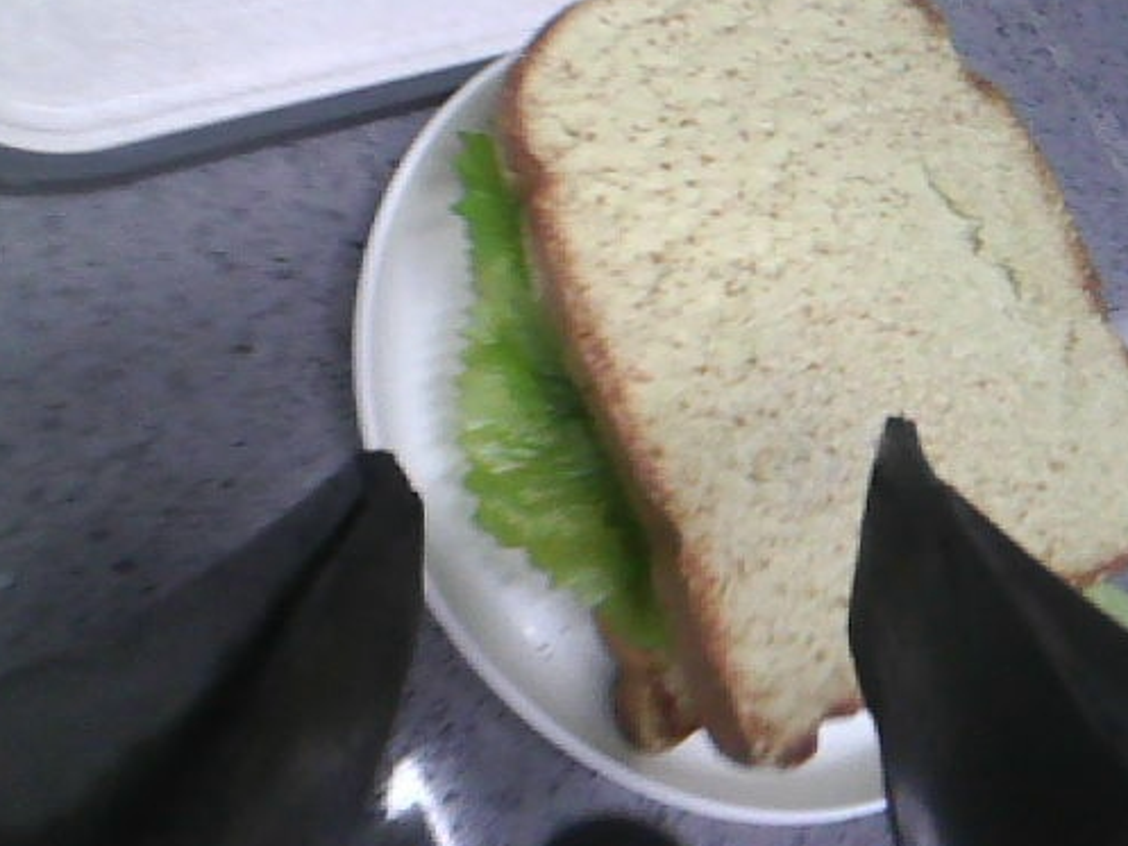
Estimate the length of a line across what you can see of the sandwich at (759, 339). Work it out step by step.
Physical size: about 13.4 cm
Opposite edges: (479, 507), (1046, 168)
Apparent size = sqrt((1046 - 479)^2 + (507 - 168)^2) = 661 px
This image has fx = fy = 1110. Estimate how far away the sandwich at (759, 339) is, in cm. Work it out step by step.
Distance from the camera = focal length * physical size / apparent size = 1110 * 13.4 / 661 = 22.5 cm
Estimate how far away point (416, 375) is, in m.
0.228
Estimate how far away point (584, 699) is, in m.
0.219
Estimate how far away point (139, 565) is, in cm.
20.3
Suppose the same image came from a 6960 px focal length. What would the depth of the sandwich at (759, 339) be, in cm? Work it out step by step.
Distance from the camera = focal length * physical size / apparent size = 6960 * 13.4 / 661 = 141.1 cm
